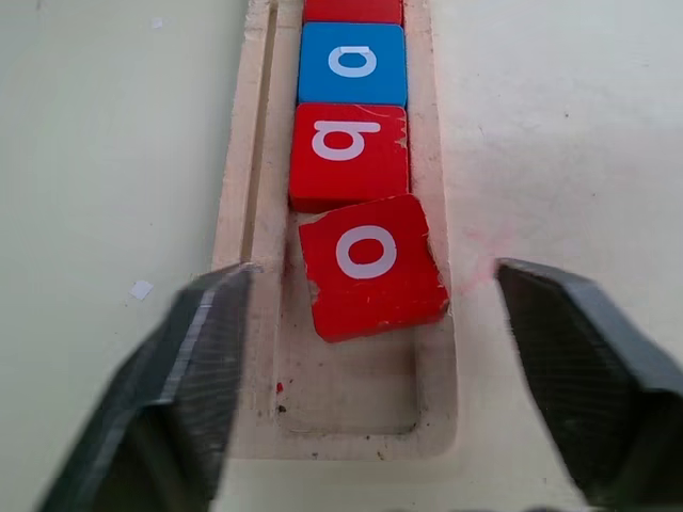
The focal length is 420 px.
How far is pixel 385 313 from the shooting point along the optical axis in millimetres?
96

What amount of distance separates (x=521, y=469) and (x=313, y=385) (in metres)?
0.050

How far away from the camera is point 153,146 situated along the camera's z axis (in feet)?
0.418

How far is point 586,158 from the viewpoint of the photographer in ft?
0.410

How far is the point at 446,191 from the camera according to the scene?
4.73 inches

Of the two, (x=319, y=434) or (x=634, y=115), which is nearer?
(x=319, y=434)

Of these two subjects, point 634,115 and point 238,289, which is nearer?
point 238,289

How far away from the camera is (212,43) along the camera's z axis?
142mm

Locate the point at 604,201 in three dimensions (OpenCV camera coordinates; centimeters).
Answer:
(7.7, -1.6, 12.0)

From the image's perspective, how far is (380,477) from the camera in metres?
0.093

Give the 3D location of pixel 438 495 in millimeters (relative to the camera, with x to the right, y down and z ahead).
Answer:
(22, 53, 91)

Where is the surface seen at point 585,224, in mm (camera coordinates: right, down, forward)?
(70, -9, 117)

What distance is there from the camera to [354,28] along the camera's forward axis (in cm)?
13.0

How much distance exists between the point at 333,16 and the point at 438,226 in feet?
0.253

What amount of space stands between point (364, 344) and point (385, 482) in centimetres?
3.1

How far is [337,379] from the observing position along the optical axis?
10.1 centimetres

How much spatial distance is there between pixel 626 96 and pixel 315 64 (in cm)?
9.9

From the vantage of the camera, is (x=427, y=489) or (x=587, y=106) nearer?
(x=427, y=489)

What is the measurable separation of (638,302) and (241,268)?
10.1 centimetres

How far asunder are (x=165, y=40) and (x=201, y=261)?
8.4 cm

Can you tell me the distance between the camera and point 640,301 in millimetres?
108
